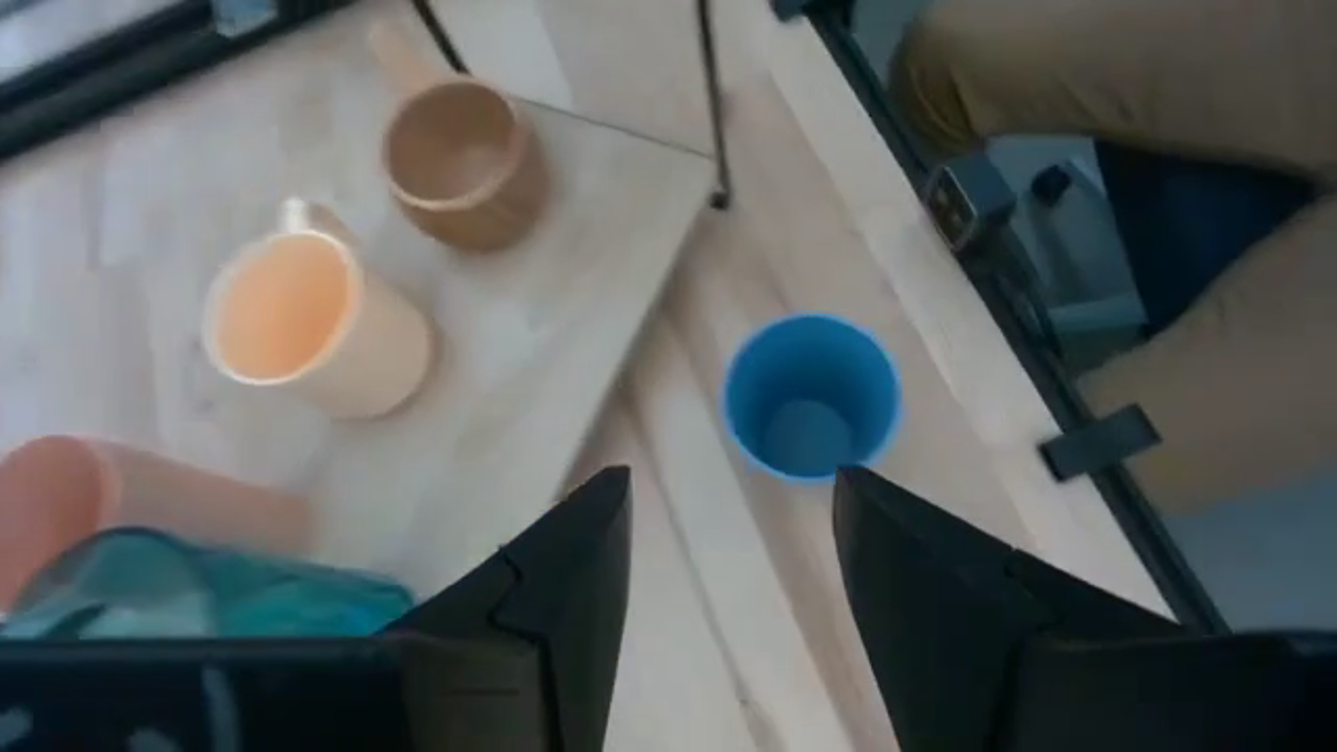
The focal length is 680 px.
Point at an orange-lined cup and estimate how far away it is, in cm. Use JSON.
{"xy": [364, 347], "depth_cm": 34.7}
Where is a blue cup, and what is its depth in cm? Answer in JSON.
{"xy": [809, 379], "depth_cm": 38.6}
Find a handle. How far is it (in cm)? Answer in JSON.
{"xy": [410, 74], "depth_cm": 39.8}
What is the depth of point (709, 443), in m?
0.419
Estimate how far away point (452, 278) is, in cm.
43.3
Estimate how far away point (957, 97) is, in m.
0.703
